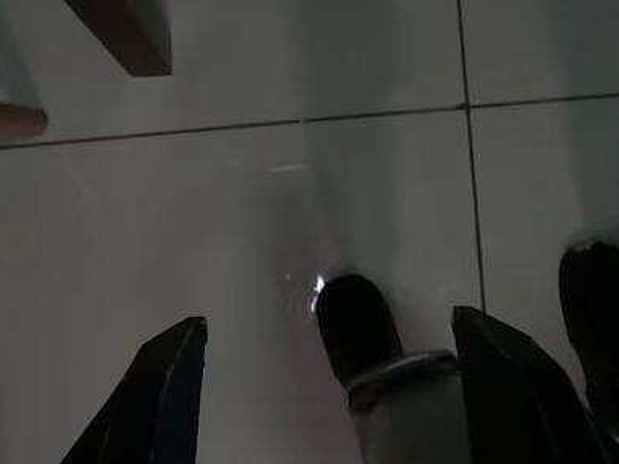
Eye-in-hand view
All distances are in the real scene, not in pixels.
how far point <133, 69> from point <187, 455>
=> 55.4 cm.
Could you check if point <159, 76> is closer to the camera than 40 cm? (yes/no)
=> No.
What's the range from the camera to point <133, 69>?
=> 59.4 cm.
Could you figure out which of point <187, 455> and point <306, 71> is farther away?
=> Point <306, 71>.
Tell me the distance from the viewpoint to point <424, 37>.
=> 63.5 cm.
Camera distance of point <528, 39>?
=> 64.2 cm.
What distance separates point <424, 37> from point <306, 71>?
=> 11.7 cm.
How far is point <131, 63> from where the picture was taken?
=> 57.3 cm.
